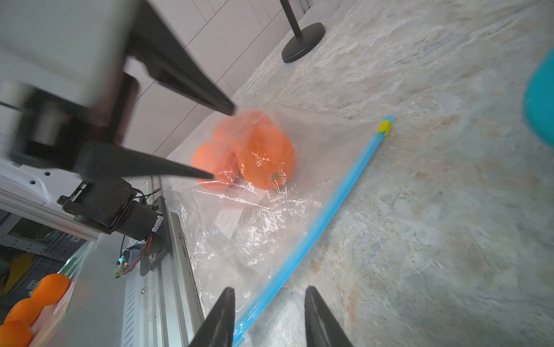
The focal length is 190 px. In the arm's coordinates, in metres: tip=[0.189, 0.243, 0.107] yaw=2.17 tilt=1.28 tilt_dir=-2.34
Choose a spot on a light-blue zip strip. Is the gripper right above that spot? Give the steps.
Light-blue zip strip: at (299, 253)
Spot straight below the gripper: (337, 328)
Offset right in the picture ≈ -0.023 m
Offset up in the picture ≈ 0.059 m
Picture right, in the arm's axes = (cos(yaw), sin(yaw)) = (cos(2.17), sin(2.17)) = (-0.564, 0.826)
Picture up, in the arm's axes = (-sin(yaw), cos(yaw)) = (-0.826, -0.564)
Move = offset right × picture right + offset up × picture up = -0.023 × (-0.564, 0.826) + 0.059 × (-0.826, -0.564) = (-0.036, -0.052) m
New position = tip + move = (0.189, 0.243) + (-0.036, -0.052) = (0.153, 0.191) m
Distance to move = √((-0.036)² + (-0.052)²) = 0.063 m
Lined up (within 0.02 m)? 0.063 ≥ 0.02, so no
